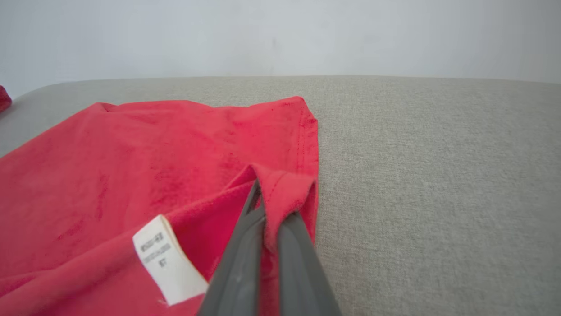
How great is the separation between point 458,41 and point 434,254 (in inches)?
17.36

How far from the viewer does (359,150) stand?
187 millimetres

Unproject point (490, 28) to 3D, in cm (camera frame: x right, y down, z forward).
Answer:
(35.6, -22.0, 37.2)

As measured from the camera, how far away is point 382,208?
0.144 meters

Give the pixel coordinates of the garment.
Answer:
(147, 167)

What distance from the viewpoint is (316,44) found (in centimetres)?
45.7

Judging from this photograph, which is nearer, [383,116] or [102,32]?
[383,116]

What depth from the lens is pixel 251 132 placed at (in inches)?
7.89

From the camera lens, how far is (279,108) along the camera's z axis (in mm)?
218

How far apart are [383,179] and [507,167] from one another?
95 millimetres

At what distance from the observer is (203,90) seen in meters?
0.314

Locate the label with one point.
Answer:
(169, 262)

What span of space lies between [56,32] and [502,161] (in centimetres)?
92.6

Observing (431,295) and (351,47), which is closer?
(431,295)

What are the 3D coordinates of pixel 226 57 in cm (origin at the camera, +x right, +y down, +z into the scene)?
(-12.2, -22.8, 51.5)

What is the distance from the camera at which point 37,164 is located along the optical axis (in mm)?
186

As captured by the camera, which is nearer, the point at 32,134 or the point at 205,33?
the point at 32,134

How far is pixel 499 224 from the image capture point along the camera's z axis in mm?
129

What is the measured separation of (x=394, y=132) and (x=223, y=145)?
0.151m
